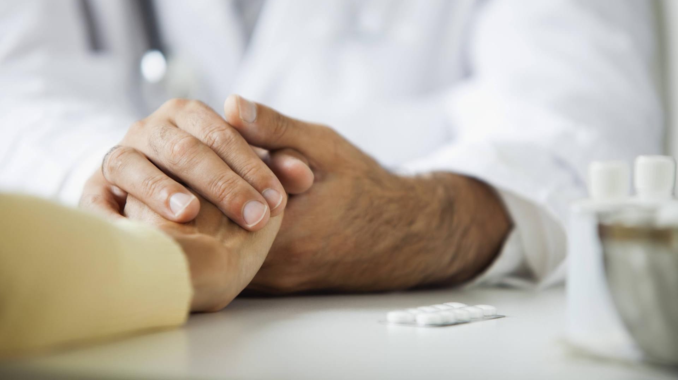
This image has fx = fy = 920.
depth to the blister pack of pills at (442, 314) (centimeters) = 49
